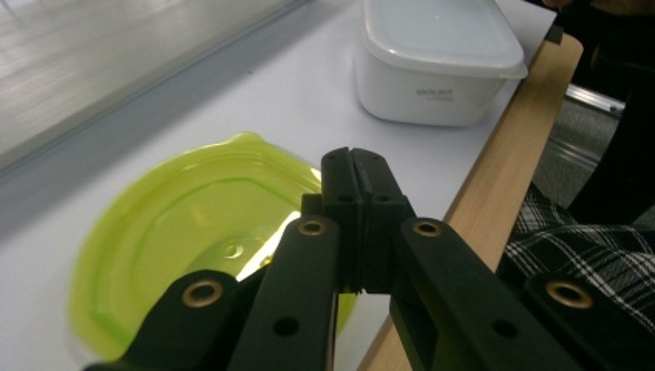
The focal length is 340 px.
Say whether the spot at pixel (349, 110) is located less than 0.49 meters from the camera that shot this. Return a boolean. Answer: True
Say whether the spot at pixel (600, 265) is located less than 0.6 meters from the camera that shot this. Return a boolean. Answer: True
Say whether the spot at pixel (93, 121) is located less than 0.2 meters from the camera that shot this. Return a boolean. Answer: False
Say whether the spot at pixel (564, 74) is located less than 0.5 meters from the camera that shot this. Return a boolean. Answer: True
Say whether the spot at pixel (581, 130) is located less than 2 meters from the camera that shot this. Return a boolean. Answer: True
